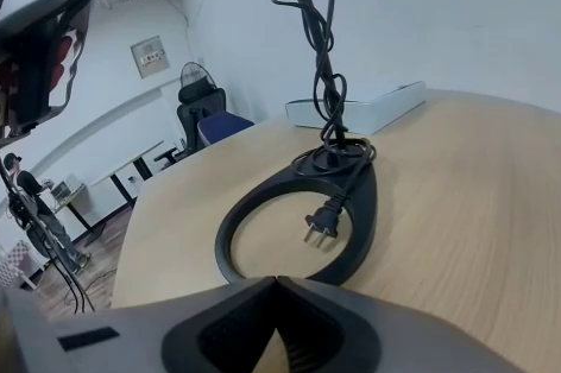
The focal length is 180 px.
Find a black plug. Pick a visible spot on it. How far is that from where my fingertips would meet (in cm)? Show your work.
Where the fingertips would meet: pixel (270, 273), depth ≈ 10.7 cm
Black plug: pixel (322, 223), depth ≈ 14.6 cm
Ahead = object depth − fingertip depth = 14.6 − 10.7 = 3.9 cm
Right of the fingertips ≈ 4.1 cm
Down from the fingertips ≈ -2.4 cm
Distance = √(ahead² + right² + down²) = √(3.9² + 4.1² + (-2.4)²) = 6.1 cm
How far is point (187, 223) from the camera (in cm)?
23.1
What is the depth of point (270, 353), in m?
0.09
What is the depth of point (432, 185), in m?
0.16
